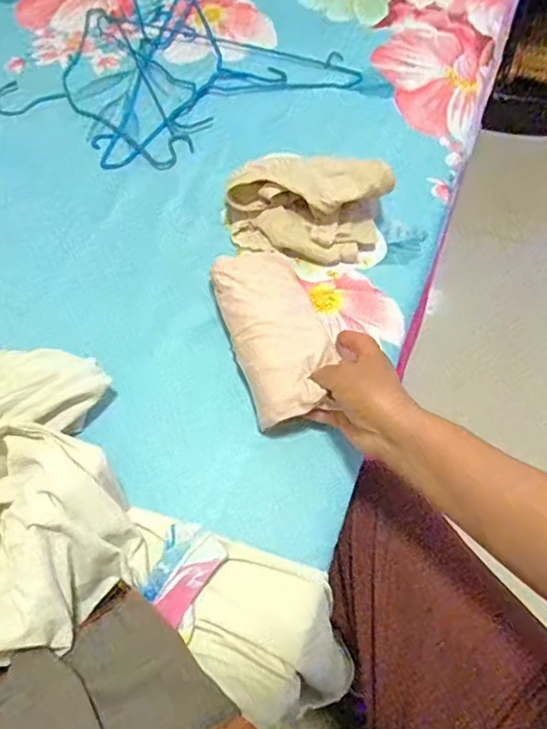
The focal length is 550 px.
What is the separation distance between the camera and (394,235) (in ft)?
2.02

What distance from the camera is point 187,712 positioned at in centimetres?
37.3

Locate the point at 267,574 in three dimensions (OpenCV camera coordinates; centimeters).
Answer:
(-0.5, 16.7, 44.0)

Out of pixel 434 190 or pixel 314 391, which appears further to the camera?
pixel 434 190

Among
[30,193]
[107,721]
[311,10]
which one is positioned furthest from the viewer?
[311,10]

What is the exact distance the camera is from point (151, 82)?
747 millimetres

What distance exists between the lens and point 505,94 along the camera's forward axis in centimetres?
140.9

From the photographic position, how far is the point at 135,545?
42.5 cm

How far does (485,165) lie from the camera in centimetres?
153.9

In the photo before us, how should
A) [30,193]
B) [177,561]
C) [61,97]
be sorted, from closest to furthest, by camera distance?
[177,561], [30,193], [61,97]

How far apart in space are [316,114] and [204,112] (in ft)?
0.47

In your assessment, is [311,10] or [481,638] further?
[311,10]

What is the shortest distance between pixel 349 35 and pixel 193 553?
29.98 inches

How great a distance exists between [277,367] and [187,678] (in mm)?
244

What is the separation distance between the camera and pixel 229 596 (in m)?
0.43

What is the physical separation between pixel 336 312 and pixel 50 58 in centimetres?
57.6

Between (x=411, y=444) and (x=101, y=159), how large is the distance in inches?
20.26

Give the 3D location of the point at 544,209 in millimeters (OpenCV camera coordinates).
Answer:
(747, -430, 1529)

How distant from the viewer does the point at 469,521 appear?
1.251ft

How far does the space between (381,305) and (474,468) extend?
236mm

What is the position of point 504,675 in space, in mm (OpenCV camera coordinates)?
(176, 237, 420)

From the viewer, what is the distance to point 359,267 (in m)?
0.59

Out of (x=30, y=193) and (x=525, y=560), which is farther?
(x=30, y=193)
